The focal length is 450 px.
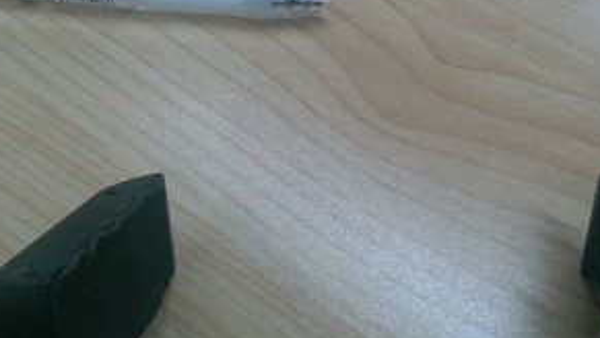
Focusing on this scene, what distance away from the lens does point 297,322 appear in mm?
94

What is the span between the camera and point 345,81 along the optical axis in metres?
0.121

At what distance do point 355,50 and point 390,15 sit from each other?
17 millimetres

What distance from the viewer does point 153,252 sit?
0.082 meters

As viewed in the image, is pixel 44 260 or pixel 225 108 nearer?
pixel 44 260

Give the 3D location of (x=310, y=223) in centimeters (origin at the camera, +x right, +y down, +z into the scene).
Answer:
(0.3, 1.3, 10.3)

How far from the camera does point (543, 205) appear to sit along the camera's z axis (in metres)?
0.100

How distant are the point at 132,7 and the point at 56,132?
0.138 feet

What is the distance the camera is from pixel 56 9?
141 millimetres

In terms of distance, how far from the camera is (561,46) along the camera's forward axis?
4.74 inches

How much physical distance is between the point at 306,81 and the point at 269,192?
0.111 ft

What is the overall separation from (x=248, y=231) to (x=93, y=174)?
0.138 feet

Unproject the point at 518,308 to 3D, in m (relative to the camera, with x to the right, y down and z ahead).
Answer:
(0.046, 0.030, 0.091)

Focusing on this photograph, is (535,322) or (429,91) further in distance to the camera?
(429,91)

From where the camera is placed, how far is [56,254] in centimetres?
6.4

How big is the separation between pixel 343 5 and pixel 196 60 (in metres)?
0.046

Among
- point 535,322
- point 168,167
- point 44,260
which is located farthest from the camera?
point 168,167

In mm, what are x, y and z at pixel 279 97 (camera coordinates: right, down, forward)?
(-5, -19, 120)

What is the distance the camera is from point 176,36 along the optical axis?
132mm

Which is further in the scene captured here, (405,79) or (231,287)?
(405,79)

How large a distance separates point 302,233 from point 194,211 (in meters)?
0.026

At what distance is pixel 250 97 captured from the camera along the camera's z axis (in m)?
0.120

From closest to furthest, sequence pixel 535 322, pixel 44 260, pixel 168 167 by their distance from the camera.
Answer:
pixel 44 260 → pixel 535 322 → pixel 168 167
